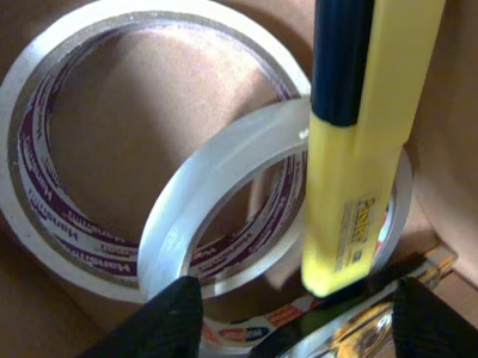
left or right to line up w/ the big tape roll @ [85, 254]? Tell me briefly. Looks like left.
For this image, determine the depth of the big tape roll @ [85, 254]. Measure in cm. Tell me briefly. Looks like 11.7 cm.
